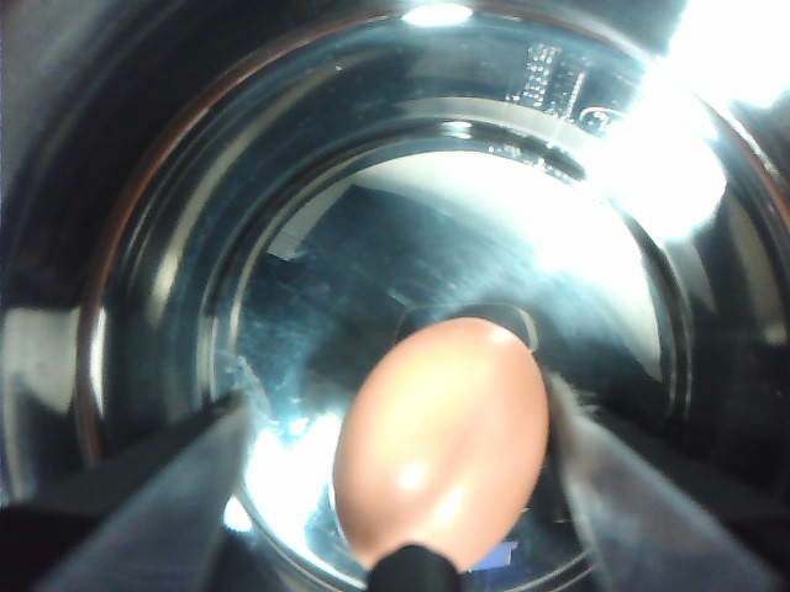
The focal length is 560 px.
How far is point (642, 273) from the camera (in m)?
0.14
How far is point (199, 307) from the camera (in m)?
0.15
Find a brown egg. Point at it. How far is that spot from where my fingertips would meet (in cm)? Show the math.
Where the fingertips would meet: at (404, 401), depth ≈ 13.4 cm
Brown egg: at (446, 432), depth ≈ 9.7 cm
Ahead = object depth − fingertip depth = 9.7 − 13.4 = -3.7 cm
Right of the fingertips ≈ 0.7 cm
Down from the fingertips ≈ -0.2 cm
Distance = √(ahead² + right² + down²) = √((-3.7)² + 0.7² + (-0.2)²) = 3.8 cm
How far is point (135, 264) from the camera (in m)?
0.13
